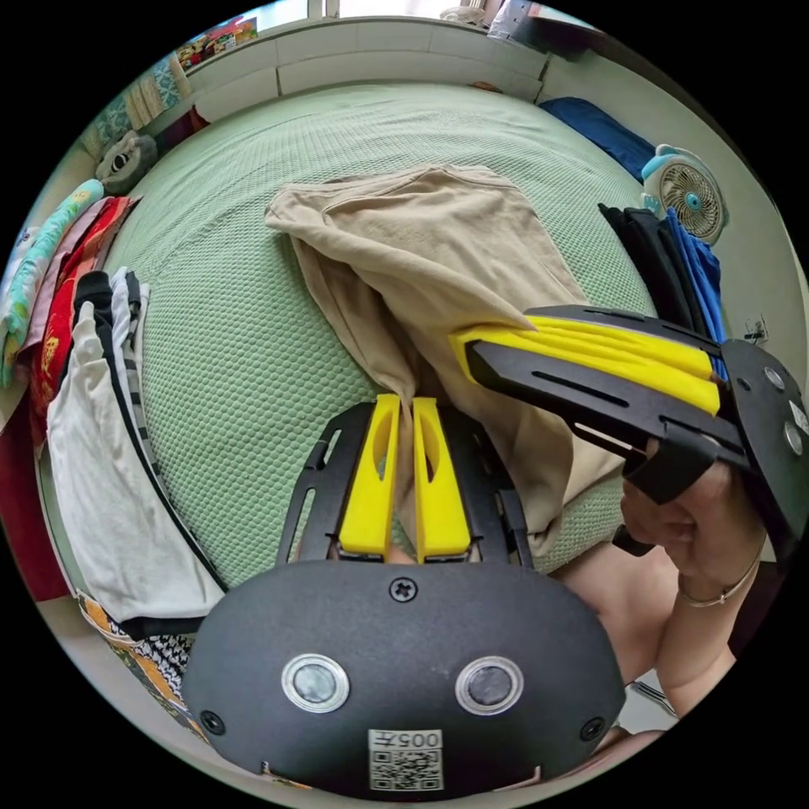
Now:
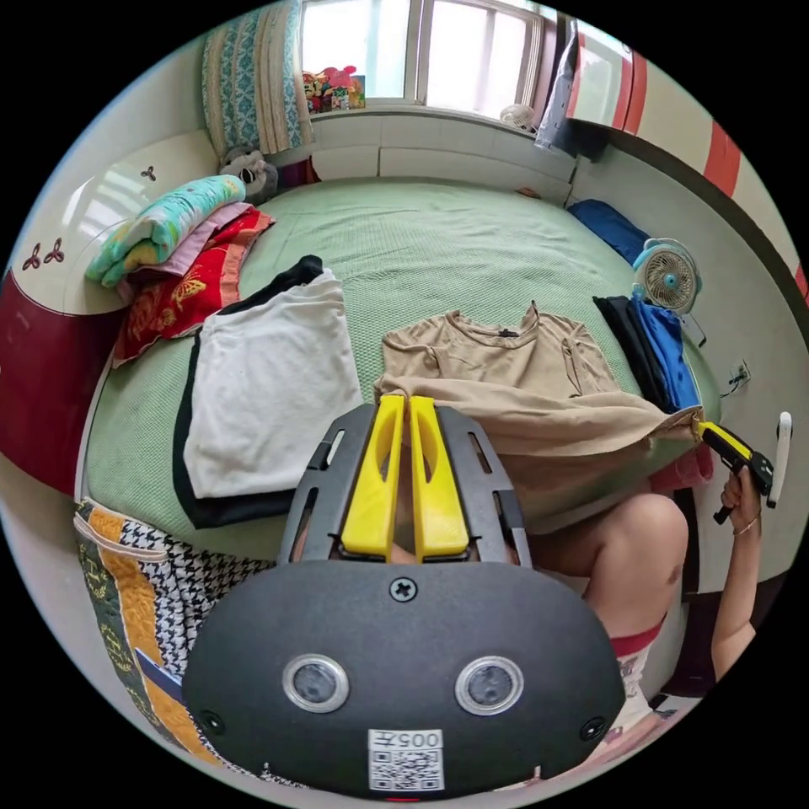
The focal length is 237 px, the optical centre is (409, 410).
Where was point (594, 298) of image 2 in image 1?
[600, 206]
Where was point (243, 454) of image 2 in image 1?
[118, 585]
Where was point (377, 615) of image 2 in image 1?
on the gripper
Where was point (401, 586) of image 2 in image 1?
on the gripper
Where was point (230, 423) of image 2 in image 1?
out of view
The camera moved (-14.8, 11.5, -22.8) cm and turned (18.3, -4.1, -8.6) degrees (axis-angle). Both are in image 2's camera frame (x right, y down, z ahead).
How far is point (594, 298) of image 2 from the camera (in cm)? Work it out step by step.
Match in image 1: (600, 206)
Lens distortion: too large to triangulate
Estimated depth ≈ 52.9 cm
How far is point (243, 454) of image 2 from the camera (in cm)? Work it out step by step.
Match in image 1: (118, 585)
Lens distortion: too large to triangulate
Estimated depth ≈ 27.3 cm
